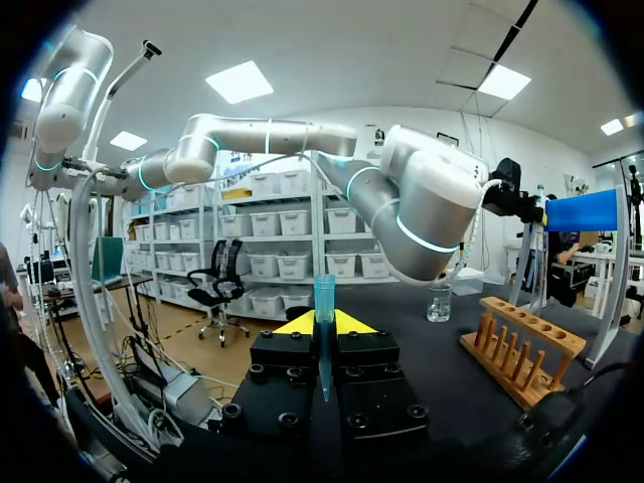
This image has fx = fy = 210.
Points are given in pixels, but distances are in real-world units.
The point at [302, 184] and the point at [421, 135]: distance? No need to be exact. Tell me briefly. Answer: ~1.8 meters
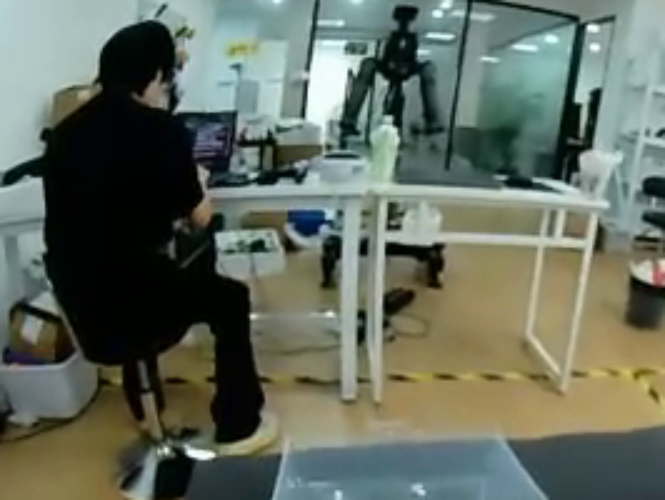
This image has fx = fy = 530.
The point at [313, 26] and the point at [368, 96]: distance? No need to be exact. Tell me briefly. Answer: ~2.8 meters
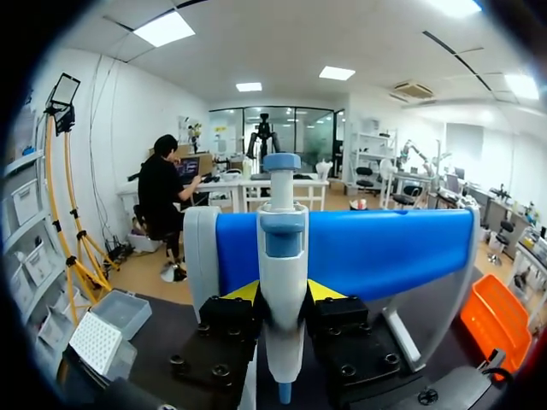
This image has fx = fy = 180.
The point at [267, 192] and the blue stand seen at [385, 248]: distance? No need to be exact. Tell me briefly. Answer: ~3.0 meters
